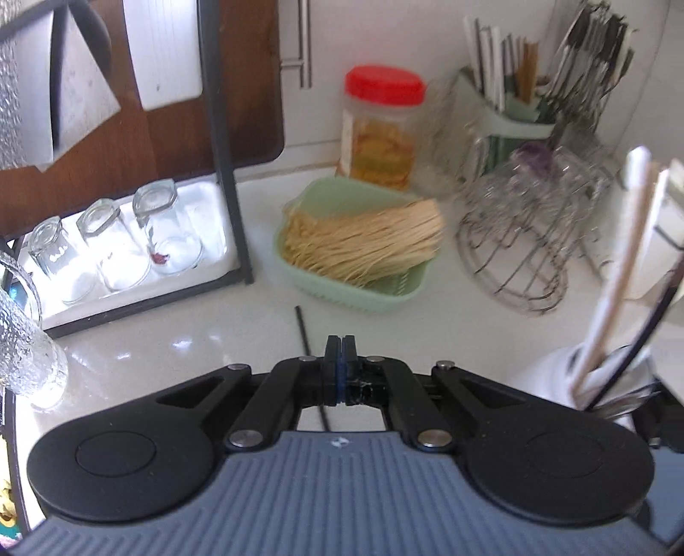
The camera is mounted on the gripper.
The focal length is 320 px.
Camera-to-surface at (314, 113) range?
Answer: 38.7 cm.
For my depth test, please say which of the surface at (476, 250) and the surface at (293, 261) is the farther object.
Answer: The surface at (476, 250).
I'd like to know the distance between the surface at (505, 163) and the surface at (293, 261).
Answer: 25.2 cm.
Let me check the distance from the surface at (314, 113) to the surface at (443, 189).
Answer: 20.7 cm.
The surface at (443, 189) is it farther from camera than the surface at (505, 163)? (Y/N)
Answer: Y.
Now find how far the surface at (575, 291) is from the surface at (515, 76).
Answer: 32.4 cm.
